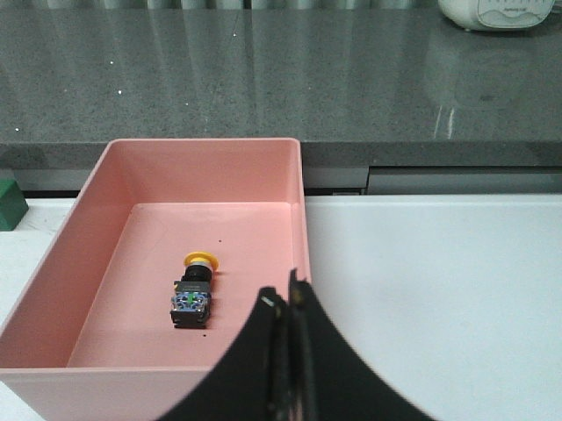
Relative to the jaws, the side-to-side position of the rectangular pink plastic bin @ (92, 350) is 0.185 meters to the left.
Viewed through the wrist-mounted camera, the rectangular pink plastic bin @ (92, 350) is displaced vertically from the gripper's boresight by 0.214 meters down.
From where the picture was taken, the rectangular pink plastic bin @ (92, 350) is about 0.423 meters away.
